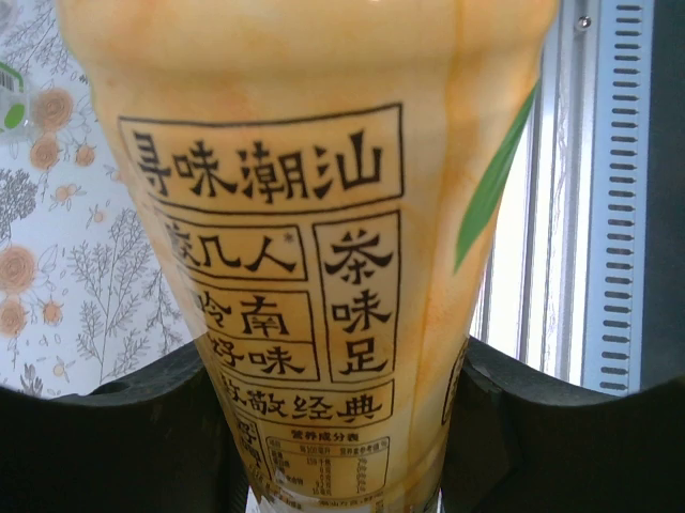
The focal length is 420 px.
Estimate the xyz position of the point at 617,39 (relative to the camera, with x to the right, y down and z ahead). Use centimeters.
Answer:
(22.3, -17.5, 33.2)

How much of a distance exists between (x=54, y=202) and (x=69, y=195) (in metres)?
0.01

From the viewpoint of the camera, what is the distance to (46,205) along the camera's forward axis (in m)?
0.37

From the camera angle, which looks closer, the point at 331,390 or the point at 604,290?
the point at 331,390

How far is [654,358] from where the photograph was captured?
305 millimetres

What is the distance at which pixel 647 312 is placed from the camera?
12.15 inches

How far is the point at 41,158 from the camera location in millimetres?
371

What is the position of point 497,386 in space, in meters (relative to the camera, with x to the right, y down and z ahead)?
(0.030, 0.024, 0.078)

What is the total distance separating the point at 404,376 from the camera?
71mm

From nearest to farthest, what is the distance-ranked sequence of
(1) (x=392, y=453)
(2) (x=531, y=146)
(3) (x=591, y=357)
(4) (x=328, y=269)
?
(4) (x=328, y=269) < (1) (x=392, y=453) < (3) (x=591, y=357) < (2) (x=531, y=146)

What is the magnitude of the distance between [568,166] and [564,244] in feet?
0.20

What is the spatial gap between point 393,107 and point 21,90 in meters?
0.43

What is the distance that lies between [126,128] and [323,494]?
73 millimetres

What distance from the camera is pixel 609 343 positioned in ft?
1.01

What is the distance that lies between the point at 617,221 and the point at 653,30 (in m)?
0.16

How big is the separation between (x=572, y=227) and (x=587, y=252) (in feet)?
0.07

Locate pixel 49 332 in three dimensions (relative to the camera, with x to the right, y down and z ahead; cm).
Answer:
(-24.5, 6.4, 35.3)

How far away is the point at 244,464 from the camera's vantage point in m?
0.10

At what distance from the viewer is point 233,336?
0.07 meters

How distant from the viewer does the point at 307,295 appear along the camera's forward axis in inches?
2.32

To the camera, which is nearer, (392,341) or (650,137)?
(392,341)

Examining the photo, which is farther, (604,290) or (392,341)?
(604,290)

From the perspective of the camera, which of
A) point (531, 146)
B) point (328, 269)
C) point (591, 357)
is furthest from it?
point (531, 146)
